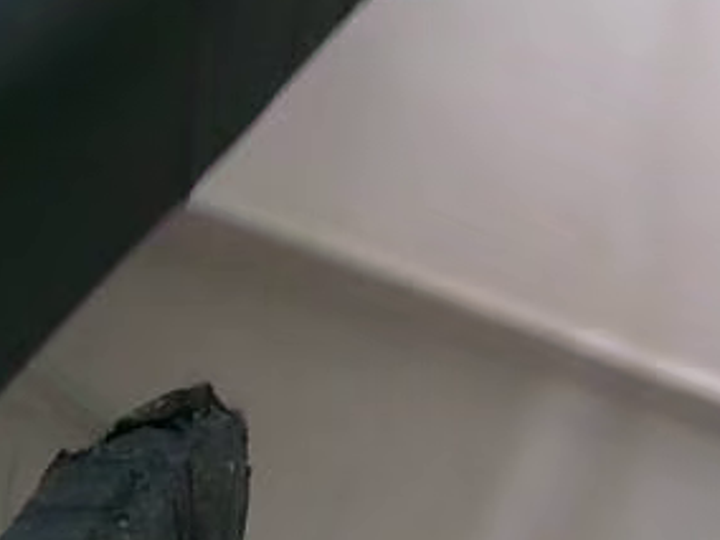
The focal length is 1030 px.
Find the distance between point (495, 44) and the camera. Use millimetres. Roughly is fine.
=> 791 mm.
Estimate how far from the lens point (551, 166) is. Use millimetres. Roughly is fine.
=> 836 mm.
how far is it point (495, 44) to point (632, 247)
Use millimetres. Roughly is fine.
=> 213 mm.
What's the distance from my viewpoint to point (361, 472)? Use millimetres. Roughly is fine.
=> 856 mm.
